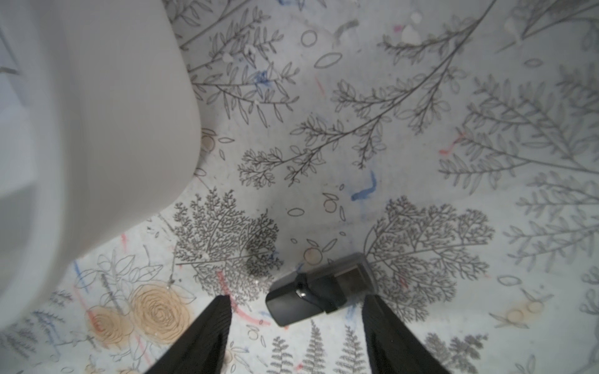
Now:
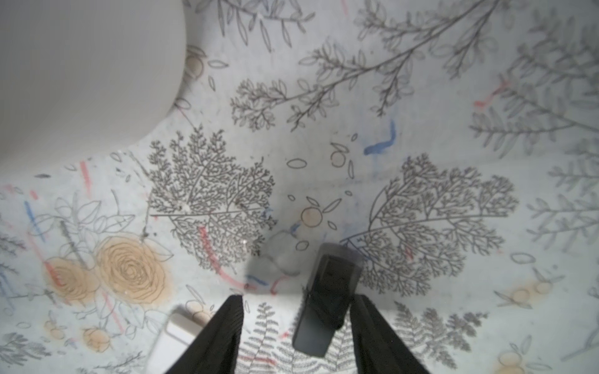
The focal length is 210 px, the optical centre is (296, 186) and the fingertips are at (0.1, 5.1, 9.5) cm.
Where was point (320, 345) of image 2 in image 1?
out of view
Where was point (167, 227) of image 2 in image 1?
[190, 274]
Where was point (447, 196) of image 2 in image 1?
[429, 230]
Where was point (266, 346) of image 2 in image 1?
out of view
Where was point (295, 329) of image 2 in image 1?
[309, 361]
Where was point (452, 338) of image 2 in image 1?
[457, 361]
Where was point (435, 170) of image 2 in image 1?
[415, 209]
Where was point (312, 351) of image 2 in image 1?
out of view
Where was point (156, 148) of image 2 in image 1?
[179, 208]
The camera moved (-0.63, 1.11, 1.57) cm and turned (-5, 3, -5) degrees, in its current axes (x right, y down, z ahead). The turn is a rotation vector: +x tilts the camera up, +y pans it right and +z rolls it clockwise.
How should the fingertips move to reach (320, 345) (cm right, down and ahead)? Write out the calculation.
Same point in image 1: out of view, so can't triangulate
Estimated depth: about 9.9 cm
Right of the camera: about 1.1 cm
Down from the camera: about 7.0 cm
From the fingertips = (right, down, depth) - fingertips = (1.1, 7.0, 9.9) - (0.1, 5.1, 9.5) = (1.0, 1.9, 0.4) cm
Would the fingertips close on that exact spot? no
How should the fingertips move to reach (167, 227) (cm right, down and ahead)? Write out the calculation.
Same point in image 1: (190, 274)
Lens distortion: small, but non-square pixels can throw off triangulation
Estimated depth: about 9.9 cm
Right of the camera = (x - centre x) * depth / focal length = (167 - 296) * 9.9 / 210 = -6.1 cm
Down from the camera = (y - centre y) * depth / focal length = (227 - 186) * 9.9 / 210 = 1.9 cm
From the fingertips = (right, down, depth) - fingertips = (-6.1, 1.9, 9.9) - (0.1, 5.1, 9.5) = (-6.2, -3.2, 0.4) cm
Would the fingertips close on that exact spot? no
